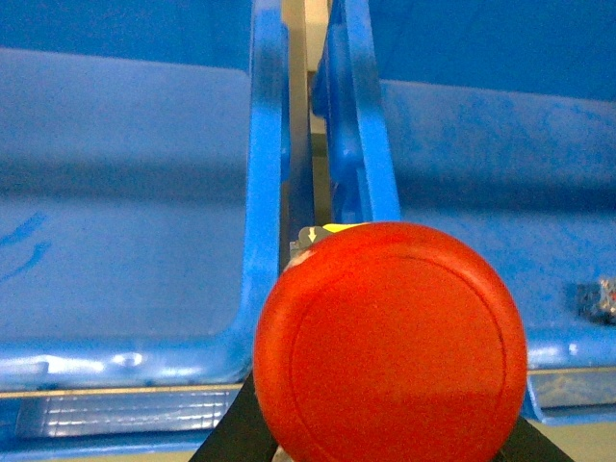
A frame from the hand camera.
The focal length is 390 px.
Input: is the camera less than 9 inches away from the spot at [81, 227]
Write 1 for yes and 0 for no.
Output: 0
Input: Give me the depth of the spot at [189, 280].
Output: 12.1 inches
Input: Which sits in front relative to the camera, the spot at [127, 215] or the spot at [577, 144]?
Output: the spot at [127, 215]
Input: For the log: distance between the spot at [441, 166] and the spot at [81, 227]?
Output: 13.2 inches
